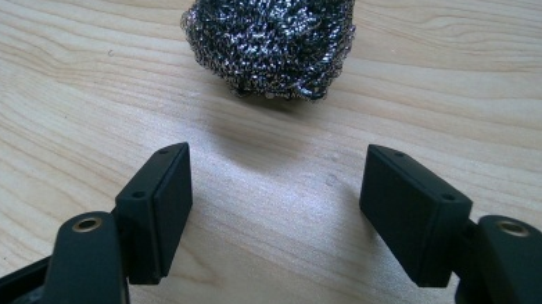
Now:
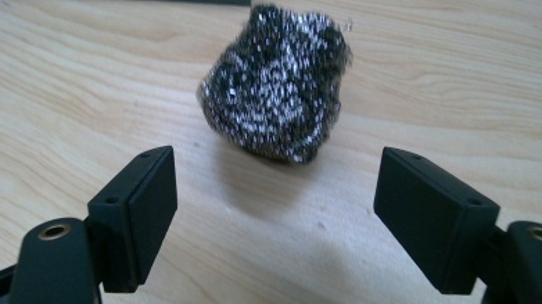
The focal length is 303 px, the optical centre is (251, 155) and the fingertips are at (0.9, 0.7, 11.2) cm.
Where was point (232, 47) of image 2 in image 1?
out of view
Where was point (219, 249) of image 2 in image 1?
[215, 208]
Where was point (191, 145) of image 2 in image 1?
[177, 95]
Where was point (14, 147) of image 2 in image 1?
out of view
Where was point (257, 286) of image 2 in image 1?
[259, 249]
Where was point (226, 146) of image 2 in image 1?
[218, 95]
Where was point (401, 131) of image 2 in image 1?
[415, 75]
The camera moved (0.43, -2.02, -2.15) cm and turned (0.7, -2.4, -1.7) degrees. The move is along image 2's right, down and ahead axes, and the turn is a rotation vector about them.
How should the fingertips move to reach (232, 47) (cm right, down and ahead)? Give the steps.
In image 1: out of view, so can't triangulate
Depth ≈ 12.4 cm
Right of the camera = (x − centre x) × depth ÷ focal length = (232 − 251) × 12.4 ÷ 303 = -0.8 cm
Down from the camera = (y − centre y) × depth ÷ focal length = (47 − 155) × 12.4 ÷ 303 = -4.4 cm
From the fingertips = (right, down, depth) − fingertips = (-0.8, -4.4, 12.4) − (0.9, 0.7, 11.2) = (-1.7, -5.1, 1.2) cm
Between the fingers? no
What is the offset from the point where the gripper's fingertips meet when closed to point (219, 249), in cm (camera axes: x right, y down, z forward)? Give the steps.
In image 1: (215, 208)
Lens distortion: small
With the camera's turn undone = (215, 208) rotated by (-0.7, 2.4, 1.7) degrees = (226, 211)
Shift in y = 211 − 249 = -38 px
Pixels from centre = 211 − 155 = 56 px
Depth = (focal length × move down − pixels from centre × move ahead) ÷ shift = (303 × (-2.02) − 56 × (-2.15)) ÷ (-38) = (-612.06 − (-120.4)) ÷ (-38) = -491.66 ÷ (-38) = 12.9 cm
Right of the camera = (x − centre x) × depth ÷ focal length = (219 − 251) × 12.9 ÷ 303 = -1.4 cm
Down from the camera = (y − centre y) × depth ÷ focal length = (249 − 155) × 12.9 ÷ 303 = 4.0 cm
From the fingertips = (right, down, depth) − fingertips = (-1.4, 4.0, 12.9) − (0.9, 0.7, 11.2) = (-2.3, 3.3, 1.7) cm
Between the fingers? no
